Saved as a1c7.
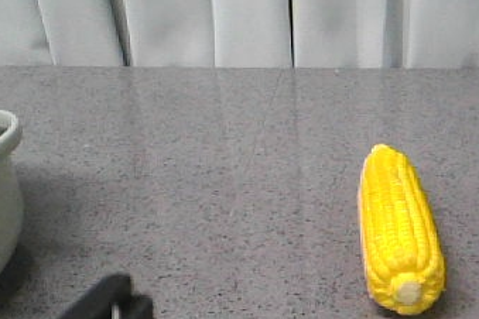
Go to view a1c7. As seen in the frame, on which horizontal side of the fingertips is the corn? Right.
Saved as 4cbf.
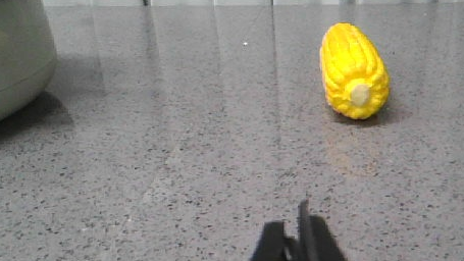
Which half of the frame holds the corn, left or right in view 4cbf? Right.
